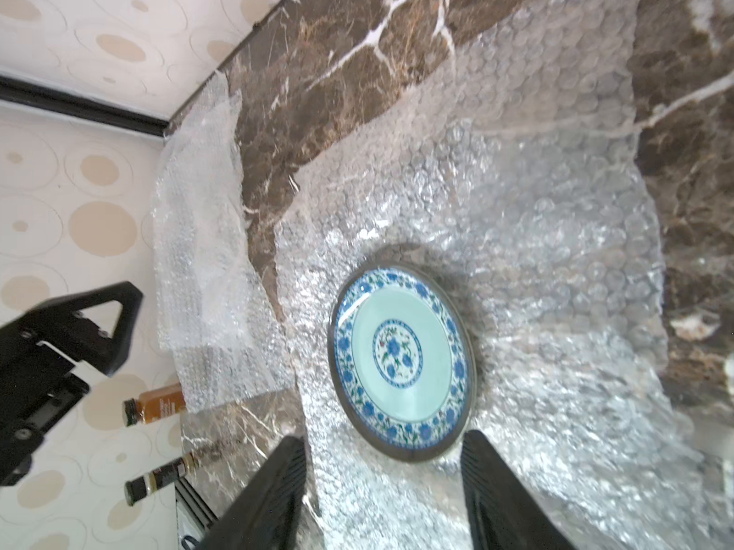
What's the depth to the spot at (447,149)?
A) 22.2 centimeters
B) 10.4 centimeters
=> A)
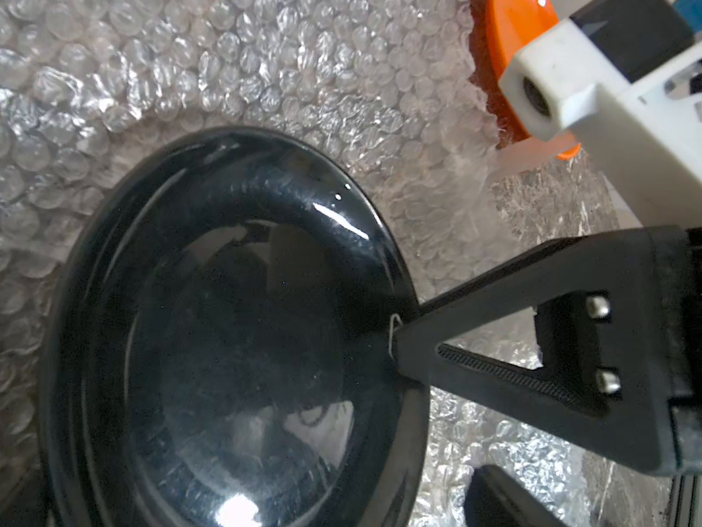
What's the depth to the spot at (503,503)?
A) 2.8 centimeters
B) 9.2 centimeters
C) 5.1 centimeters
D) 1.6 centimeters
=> B)
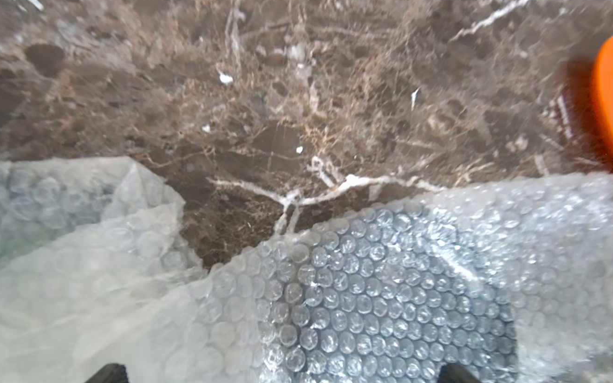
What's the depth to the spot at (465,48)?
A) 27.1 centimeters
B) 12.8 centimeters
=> A)
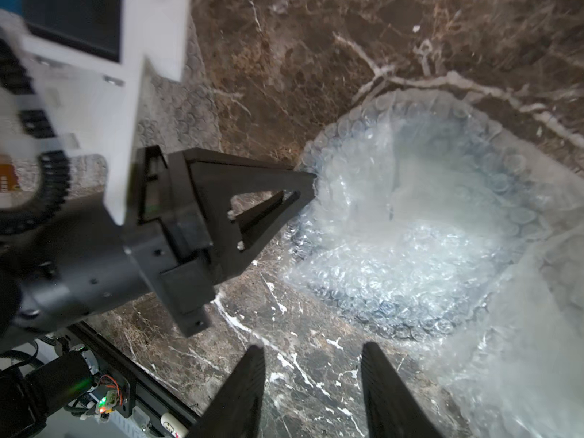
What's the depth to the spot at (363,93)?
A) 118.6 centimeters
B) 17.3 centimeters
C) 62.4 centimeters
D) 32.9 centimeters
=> B)
